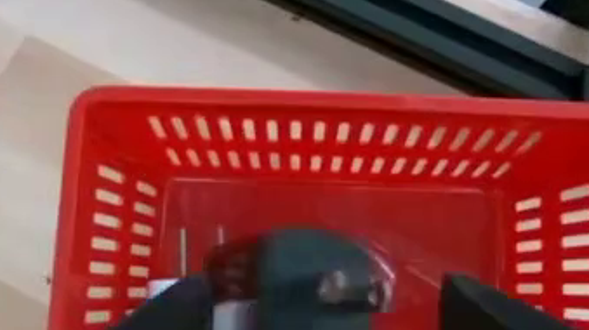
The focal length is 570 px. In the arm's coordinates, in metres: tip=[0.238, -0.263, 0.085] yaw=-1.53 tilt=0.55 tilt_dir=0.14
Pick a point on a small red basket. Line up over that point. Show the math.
Small red basket: at (346, 191)
Where the gripper would land: (333, 306)
Error right in the picture ≈ 0.007 m
Error up in the picture ≈ 0.041 m
Picture right, in the arm's axes = (cos(yaw), sin(yaw)) = (cos(-1.53), sin(-1.53)) = (0.041, -0.999)
Picture up, in the arm's axes = (-sin(yaw), cos(yaw)) = (0.999, 0.041)
Move = error right * picture right + error up * picture up = 0.007 * (0.041, -0.999) + 0.041 * (0.999, 0.041) = (0.041, -0.005) m
Target = tip + move = (0.238, -0.263) + (0.041, -0.005) = (0.279, -0.268) m
Length of the move = sqrt(0.041^2 + (-0.005)^2) = 0.041 m
Lined up to begin with (within 0.02 m)? 0.041 >= 0.02, so no
